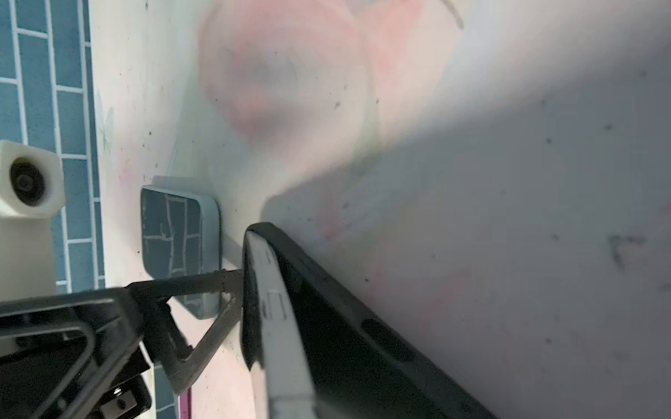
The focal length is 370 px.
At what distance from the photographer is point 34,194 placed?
148 millimetres

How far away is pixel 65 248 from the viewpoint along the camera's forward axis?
542 mm

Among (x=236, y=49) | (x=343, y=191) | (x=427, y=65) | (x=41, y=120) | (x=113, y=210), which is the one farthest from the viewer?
(x=41, y=120)

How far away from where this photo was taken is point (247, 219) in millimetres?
197

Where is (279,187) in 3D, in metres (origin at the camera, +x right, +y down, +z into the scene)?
(-0.027, -0.009, 0.176)

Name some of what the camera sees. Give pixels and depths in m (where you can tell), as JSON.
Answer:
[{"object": "light-blue-rimmed phone", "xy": [178, 239], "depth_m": 0.248}, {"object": "black phone case", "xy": [406, 394]}]

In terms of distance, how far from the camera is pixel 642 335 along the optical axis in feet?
0.27

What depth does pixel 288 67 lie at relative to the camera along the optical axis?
0.550ft

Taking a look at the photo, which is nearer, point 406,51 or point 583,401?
point 583,401

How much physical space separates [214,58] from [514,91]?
0.566 ft

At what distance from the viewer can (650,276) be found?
0.08 meters

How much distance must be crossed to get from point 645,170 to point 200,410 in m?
0.28

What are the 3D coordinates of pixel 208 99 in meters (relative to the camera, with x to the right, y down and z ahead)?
(-0.079, -0.062, 0.230)

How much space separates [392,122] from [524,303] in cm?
6.3

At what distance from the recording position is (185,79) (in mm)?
255

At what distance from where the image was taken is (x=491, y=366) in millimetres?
104

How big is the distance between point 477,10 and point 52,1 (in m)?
0.63

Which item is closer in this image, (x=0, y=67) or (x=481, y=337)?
(x=481, y=337)
